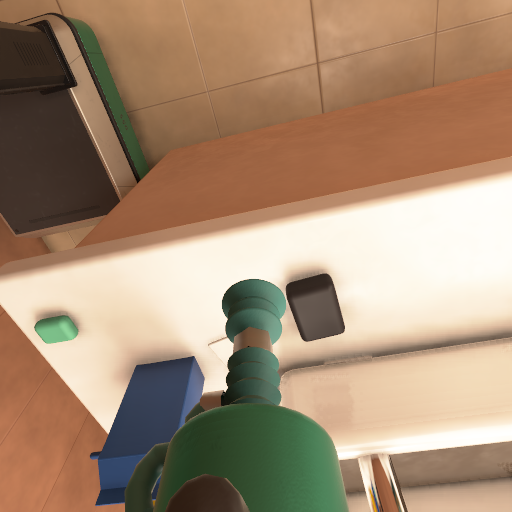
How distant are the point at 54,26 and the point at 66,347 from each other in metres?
0.806

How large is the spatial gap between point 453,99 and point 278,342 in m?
0.768

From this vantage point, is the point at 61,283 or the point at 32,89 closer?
the point at 61,283

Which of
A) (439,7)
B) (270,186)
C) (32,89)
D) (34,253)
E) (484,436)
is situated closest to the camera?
(484,436)

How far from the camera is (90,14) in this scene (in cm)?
94.3

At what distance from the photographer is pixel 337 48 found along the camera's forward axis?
98.5 centimetres

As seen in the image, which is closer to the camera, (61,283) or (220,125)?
(61,283)

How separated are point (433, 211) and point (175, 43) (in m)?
0.989

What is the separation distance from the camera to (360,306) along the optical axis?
1.301 ft

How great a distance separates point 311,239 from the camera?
347mm

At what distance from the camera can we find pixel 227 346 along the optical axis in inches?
16.86

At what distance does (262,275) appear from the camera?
373 mm

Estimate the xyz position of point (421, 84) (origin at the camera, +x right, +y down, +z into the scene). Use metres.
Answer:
(0.538, -0.557, 1.036)

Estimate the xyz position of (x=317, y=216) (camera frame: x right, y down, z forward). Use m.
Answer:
(0.065, -0.042, 0.335)

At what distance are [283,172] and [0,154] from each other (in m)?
0.851

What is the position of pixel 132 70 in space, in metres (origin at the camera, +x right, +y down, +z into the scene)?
(-0.394, -0.592, 1.018)

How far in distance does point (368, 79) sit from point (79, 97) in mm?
864

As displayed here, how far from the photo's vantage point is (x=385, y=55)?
99.5cm

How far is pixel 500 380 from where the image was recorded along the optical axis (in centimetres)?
36.4

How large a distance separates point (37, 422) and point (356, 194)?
137.4cm

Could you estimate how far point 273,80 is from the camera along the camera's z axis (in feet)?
3.383

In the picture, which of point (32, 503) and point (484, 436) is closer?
point (484, 436)

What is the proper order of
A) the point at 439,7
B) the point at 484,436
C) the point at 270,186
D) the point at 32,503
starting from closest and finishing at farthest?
1. the point at 484,436
2. the point at 270,186
3. the point at 439,7
4. the point at 32,503
